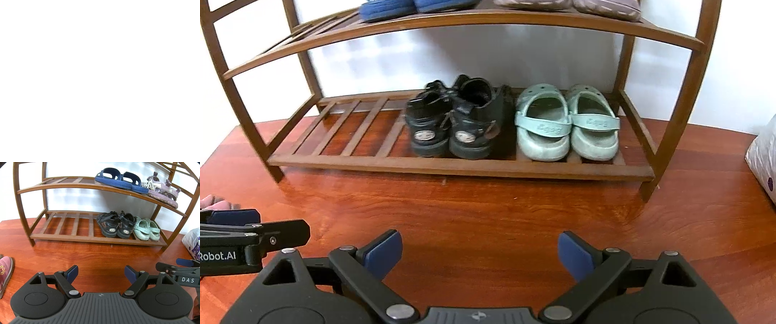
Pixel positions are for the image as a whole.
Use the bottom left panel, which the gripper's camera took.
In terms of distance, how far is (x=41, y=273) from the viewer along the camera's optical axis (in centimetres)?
8.3

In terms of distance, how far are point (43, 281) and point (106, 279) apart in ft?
0.855

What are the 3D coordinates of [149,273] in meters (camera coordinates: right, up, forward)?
(0.199, -0.123, 0.349)

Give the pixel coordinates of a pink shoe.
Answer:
[5,271]

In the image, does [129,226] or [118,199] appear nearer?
[129,226]

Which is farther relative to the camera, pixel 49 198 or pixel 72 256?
pixel 49 198

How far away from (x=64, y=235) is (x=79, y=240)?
0.064 meters

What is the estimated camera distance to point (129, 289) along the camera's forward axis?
65mm

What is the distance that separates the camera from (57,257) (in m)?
0.327

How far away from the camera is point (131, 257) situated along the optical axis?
39.0 cm

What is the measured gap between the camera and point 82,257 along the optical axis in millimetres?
349

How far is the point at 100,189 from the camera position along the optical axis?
21.3cm

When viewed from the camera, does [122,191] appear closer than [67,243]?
Yes

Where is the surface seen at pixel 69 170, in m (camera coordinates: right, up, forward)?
(-0.151, 0.346, 0.314)

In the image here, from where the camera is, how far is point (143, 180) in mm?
374

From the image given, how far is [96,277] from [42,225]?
406 mm

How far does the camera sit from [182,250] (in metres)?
0.514

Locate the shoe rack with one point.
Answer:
[95, 239]

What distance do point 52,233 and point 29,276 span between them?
0.752ft
